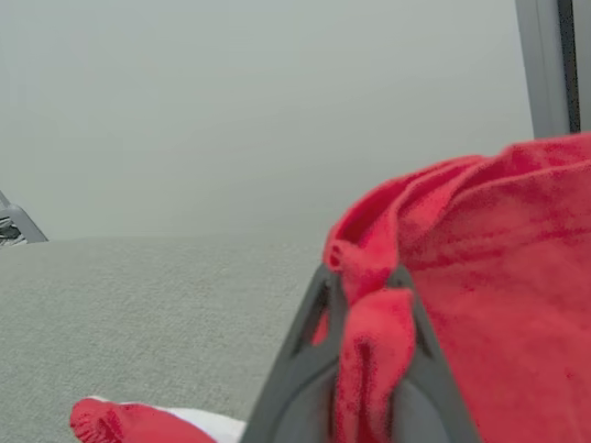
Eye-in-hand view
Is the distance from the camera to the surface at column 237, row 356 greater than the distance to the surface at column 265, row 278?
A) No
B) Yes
A

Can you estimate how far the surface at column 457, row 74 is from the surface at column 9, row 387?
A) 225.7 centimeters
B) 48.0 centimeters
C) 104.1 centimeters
B

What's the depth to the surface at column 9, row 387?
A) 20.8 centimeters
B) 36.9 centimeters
B

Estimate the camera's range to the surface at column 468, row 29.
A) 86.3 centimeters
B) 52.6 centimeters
B

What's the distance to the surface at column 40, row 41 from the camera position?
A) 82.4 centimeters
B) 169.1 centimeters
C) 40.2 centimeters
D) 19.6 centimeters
A

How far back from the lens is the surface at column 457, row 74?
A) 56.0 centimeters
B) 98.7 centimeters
A

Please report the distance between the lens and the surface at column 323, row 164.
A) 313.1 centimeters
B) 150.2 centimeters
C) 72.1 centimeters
C

